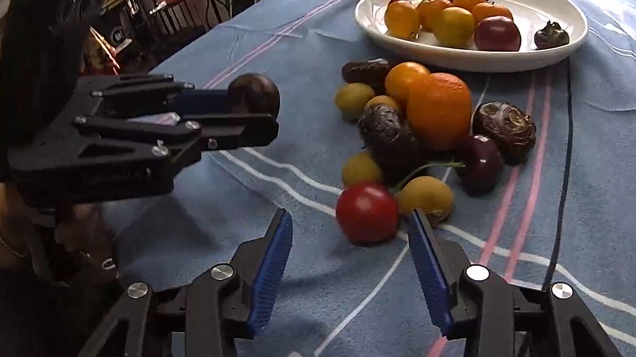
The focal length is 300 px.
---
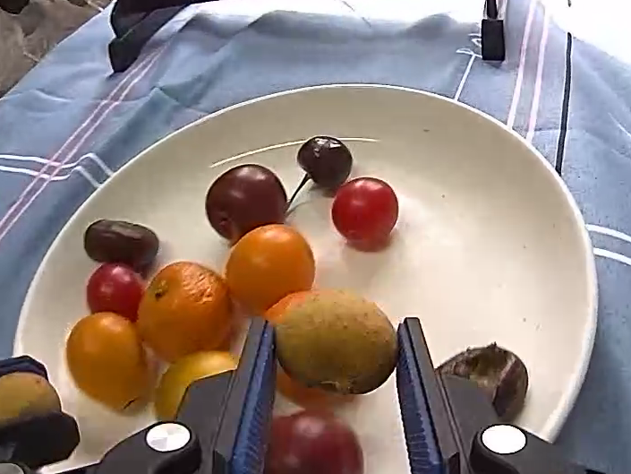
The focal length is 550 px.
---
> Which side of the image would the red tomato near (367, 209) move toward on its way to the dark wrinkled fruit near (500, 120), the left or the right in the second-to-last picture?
right
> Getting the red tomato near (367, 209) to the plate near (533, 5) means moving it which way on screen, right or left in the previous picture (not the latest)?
right
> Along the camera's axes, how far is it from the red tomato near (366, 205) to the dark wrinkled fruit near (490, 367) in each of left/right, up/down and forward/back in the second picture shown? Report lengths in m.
right 0.039; down 0.054; back 0.070
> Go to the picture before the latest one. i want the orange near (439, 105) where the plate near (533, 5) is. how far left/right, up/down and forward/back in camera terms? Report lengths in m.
right 0.179; up 0.150; forward 0.137
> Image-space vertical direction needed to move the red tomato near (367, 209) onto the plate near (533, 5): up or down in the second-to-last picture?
up
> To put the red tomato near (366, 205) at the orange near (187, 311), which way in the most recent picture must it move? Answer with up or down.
down
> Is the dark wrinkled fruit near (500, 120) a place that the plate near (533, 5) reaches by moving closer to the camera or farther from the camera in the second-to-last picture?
closer
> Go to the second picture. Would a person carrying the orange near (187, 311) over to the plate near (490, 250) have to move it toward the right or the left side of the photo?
right
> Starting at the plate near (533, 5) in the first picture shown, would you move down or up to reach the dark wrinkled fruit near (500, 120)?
down
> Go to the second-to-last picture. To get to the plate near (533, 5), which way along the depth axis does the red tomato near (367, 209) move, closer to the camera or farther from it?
farther
